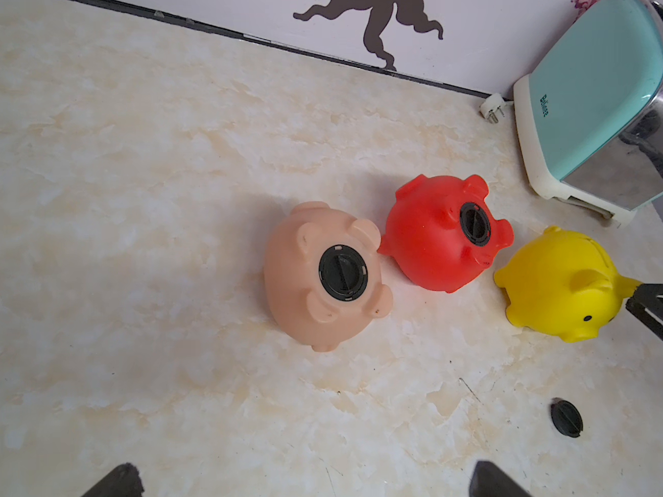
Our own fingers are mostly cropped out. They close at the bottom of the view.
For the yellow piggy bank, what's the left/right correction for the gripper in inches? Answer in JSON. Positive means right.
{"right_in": 11}
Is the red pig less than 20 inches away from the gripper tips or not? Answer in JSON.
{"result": true}
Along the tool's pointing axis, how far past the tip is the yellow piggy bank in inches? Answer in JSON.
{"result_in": 10}
